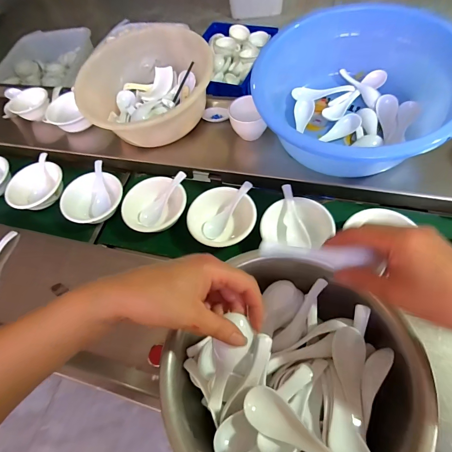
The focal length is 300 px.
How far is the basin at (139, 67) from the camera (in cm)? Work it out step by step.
Edges: (74, 83), (208, 83)
Real size across the view ≈ 26.6 cm
Size in pixels = 208 - 74 = 134 px
Depth = focal length * real size / size in pixels = 300 * 26.6 / 134 = 59.6 cm
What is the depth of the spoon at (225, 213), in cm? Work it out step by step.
Edges: (252, 185), (203, 235)
Real size across the view ≈ 12.1 cm
Size in pixels = sqrt((252 - 203)^2 + (235 - 185)^2) = 70 px
Depth = focal length * real size / size in pixels = 300 * 12.1 / 70 = 51.9 cm
